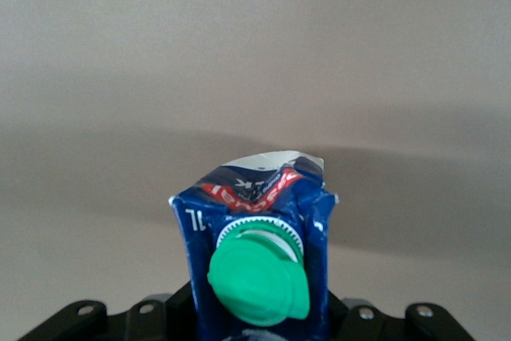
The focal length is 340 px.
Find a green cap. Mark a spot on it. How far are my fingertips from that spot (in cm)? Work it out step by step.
Where the fingertips would meet: pixel (260, 279), depth ≈ 16.4 cm
Green cap: pixel (256, 274), depth ≈ 10.0 cm
Ahead = object depth − fingertip depth = 10.0 − 16.4 = -6.4 cm
Right of the fingertips ≈ 0.3 cm
Down from the fingertips ≈ -2.5 cm
Total distance = √(ahead² + right² + down²) = √((-6.4)² + 0.3² + (-2.5)²) = 6.9 cm
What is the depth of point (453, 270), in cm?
32.7
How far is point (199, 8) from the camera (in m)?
0.283
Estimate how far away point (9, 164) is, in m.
0.349
